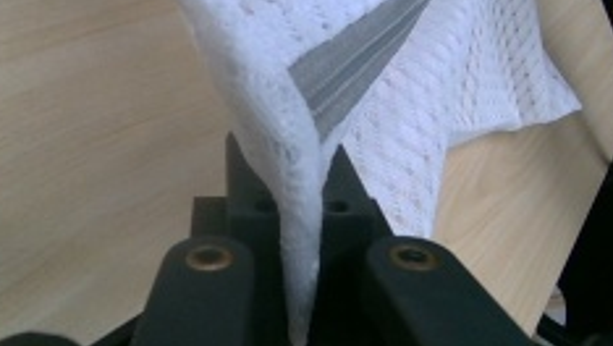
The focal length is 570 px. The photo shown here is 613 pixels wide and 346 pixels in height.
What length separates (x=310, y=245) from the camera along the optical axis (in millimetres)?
83

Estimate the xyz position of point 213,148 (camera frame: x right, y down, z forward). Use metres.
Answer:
(-0.027, -0.007, 0.163)

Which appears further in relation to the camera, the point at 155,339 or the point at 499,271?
the point at 499,271

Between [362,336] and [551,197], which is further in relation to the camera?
[551,197]

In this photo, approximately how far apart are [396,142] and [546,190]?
0.610 ft

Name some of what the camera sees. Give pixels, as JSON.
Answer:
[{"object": "band", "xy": [381, 35]}]

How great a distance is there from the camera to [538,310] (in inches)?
12.31

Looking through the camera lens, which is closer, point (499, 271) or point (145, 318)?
point (145, 318)

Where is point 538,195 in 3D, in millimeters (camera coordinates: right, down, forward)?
(127, 12, 340)

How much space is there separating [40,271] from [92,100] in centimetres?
4.3

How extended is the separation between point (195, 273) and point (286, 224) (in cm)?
1.9

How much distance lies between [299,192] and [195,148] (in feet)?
0.258

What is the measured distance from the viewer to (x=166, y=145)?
5.91 inches

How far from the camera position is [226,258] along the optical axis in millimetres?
74

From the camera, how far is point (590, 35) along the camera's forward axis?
1.563ft

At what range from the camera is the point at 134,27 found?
0.483ft

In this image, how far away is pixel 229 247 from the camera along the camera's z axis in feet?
0.245

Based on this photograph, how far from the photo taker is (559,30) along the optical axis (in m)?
0.419
